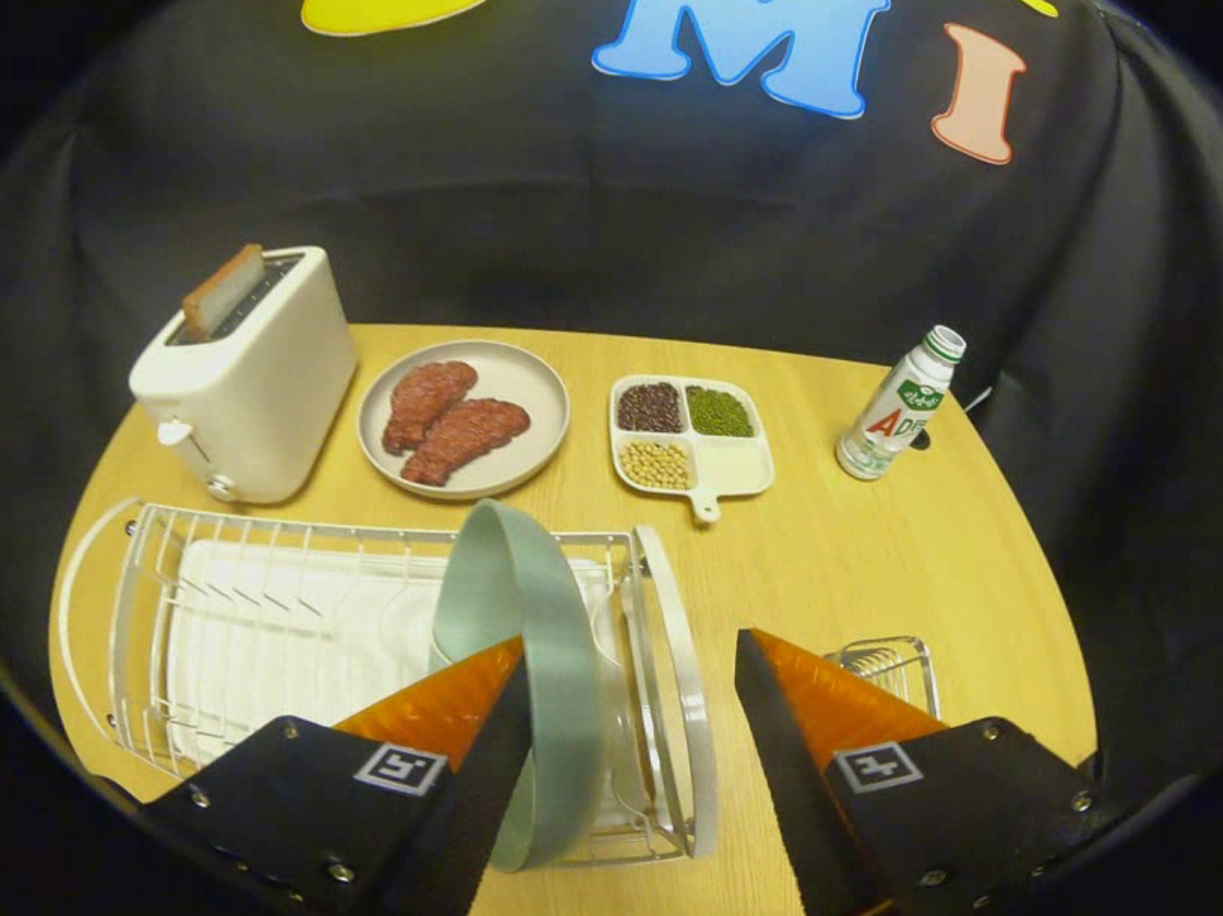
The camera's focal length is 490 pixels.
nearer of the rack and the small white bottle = the rack
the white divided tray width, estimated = 15 centimeters
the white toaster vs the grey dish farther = the grey dish
